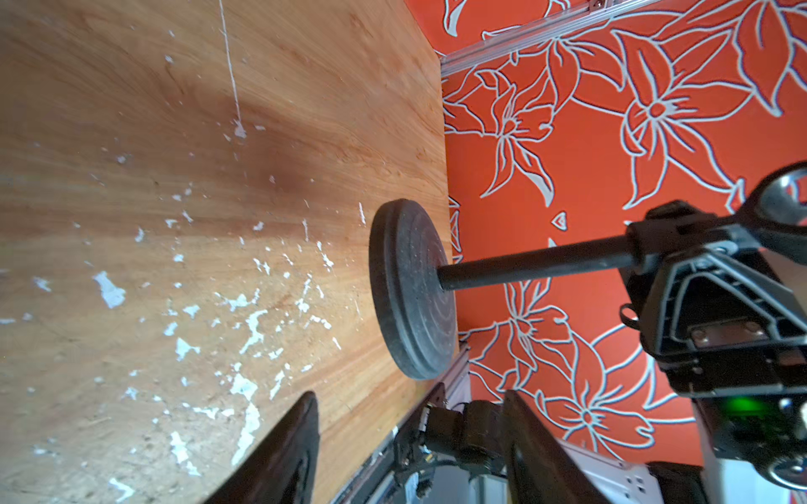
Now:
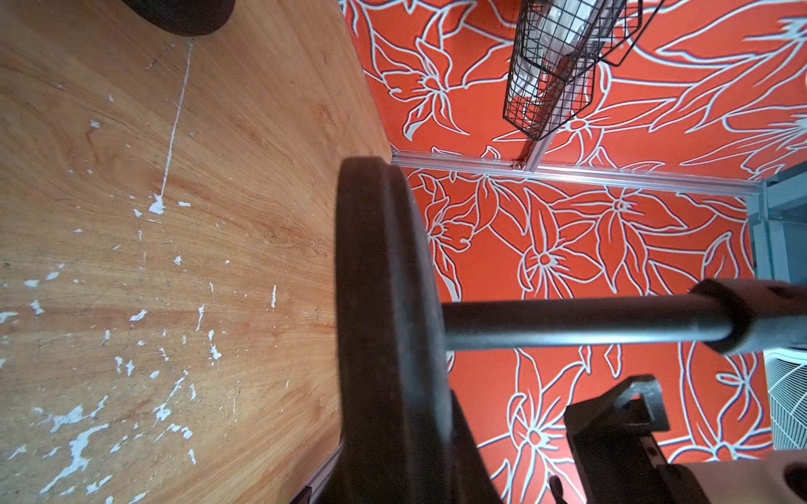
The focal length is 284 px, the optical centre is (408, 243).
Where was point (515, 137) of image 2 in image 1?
out of view
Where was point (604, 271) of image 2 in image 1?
[755, 93]
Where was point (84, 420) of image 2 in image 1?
[249, 305]
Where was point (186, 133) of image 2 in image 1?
[239, 59]
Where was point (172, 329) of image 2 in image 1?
[287, 238]
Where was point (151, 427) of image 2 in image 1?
[298, 316]
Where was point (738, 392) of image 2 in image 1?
out of view
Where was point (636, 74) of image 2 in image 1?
out of view
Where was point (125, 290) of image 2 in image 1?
[241, 204]
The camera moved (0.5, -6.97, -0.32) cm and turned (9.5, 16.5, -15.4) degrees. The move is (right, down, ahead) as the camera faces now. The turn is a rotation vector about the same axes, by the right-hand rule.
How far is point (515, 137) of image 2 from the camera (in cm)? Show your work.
Match in image 1: out of view, so can't triangulate
Estimated depth ~ 72.1 cm
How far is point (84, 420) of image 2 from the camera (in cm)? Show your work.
Match in image 1: (249, 305)
Lens distortion: small, but non-square pixels can throw off triangulation
Estimated depth ~ 18.2 cm
